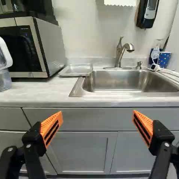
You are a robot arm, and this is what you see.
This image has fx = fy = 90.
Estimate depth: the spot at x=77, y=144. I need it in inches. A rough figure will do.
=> 20 inches.
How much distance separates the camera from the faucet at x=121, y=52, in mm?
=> 694 millimetres.
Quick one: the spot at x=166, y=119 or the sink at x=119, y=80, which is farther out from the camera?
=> The sink at x=119, y=80.
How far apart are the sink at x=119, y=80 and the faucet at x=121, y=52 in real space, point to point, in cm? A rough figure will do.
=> 23 centimetres.
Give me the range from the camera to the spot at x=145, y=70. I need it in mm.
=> 739 millimetres.
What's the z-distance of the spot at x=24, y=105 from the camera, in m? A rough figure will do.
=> 0.41 metres.
